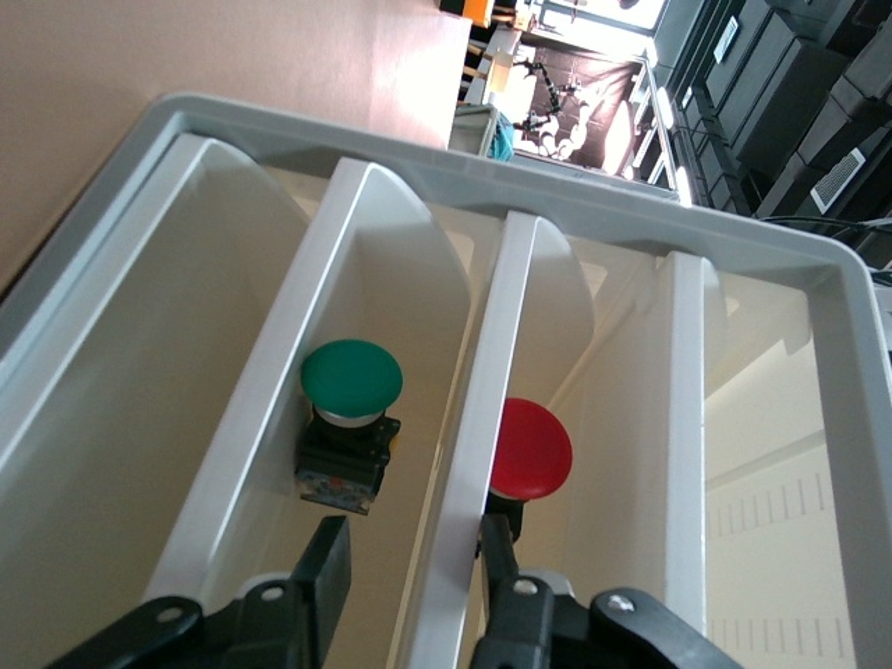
Input: What is the projected distance from the fingertips to the green-capped button at (351, 378) along the approach direction in meters? Format: JSON
Output: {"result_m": 0.045}
Input: To point the jaws dead-on at the green-capped button at (351, 378), how much should they move horizontally and vertically in the gripper's own frame in meters? Format: JSON Positive means right and up.
Output: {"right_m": -0.027, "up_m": 0.044}
